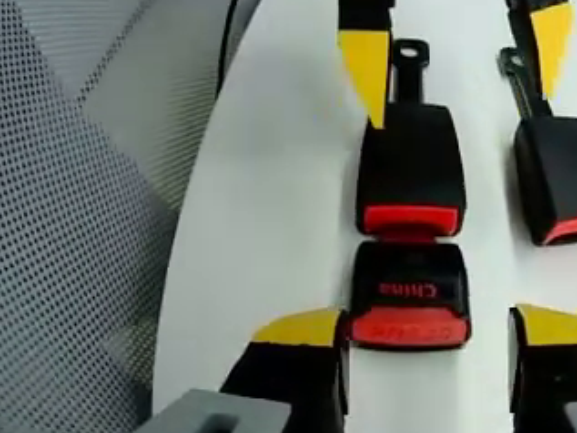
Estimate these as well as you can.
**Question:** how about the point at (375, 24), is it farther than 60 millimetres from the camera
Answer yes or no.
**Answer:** yes

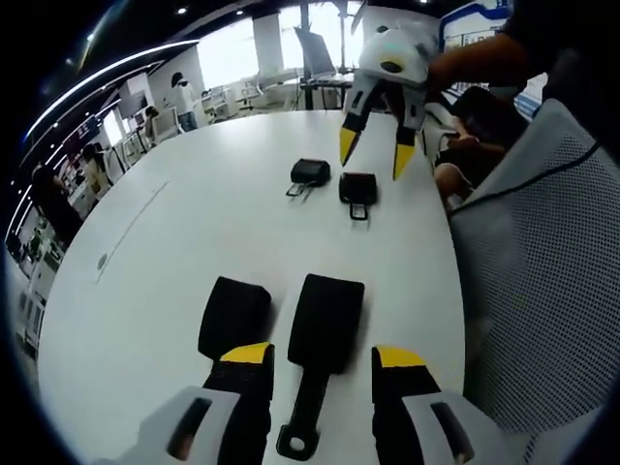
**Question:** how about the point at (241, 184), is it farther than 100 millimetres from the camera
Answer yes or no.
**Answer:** yes

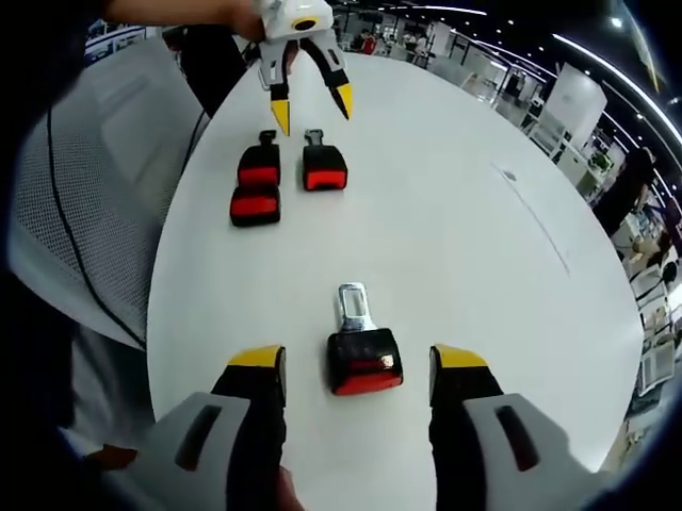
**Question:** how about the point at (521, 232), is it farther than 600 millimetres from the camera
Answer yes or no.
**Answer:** no

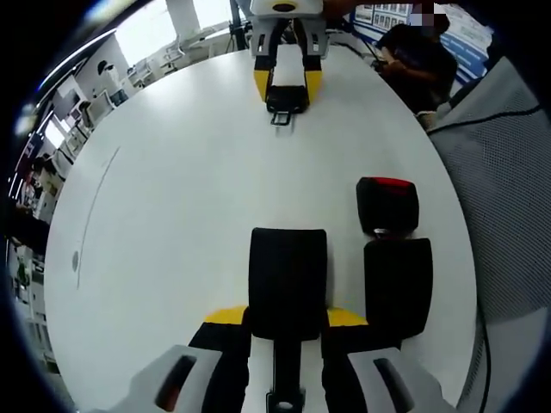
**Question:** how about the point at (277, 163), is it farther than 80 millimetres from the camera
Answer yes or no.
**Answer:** yes

